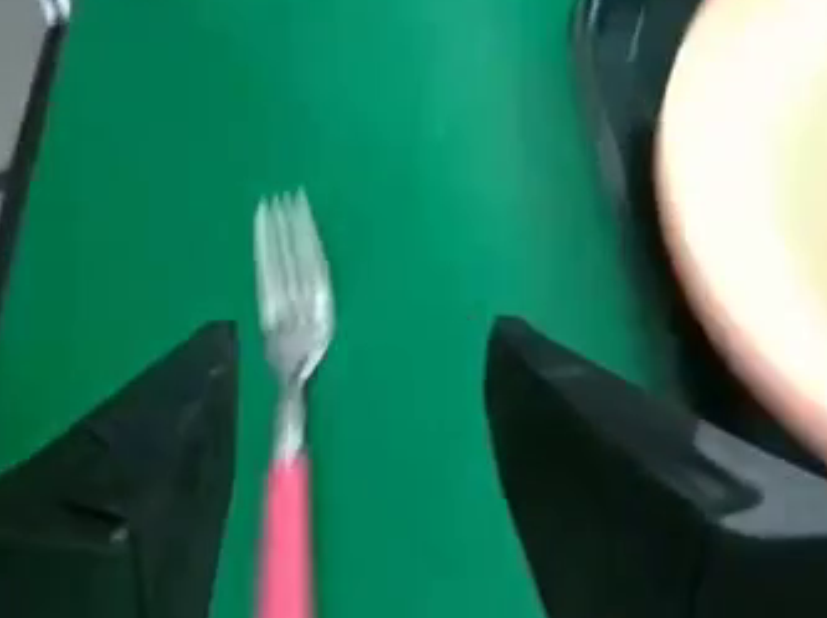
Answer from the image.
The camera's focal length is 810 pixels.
sideways offset the fork located at (x=289, y=251) vs gripper

left: 1.7 centimetres

I need the approach-axis distance from the fingertips to the fork located at (x=289, y=251).

21.5 centimetres

